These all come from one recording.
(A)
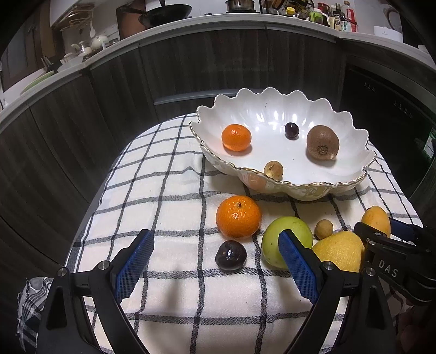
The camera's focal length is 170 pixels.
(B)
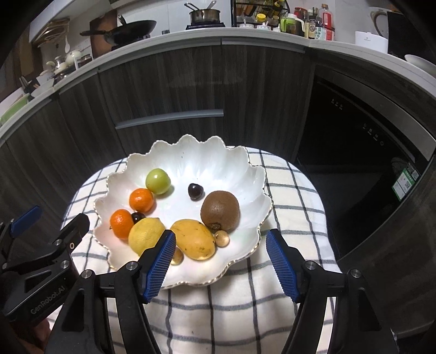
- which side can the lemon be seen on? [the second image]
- left
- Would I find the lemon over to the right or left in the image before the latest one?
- right
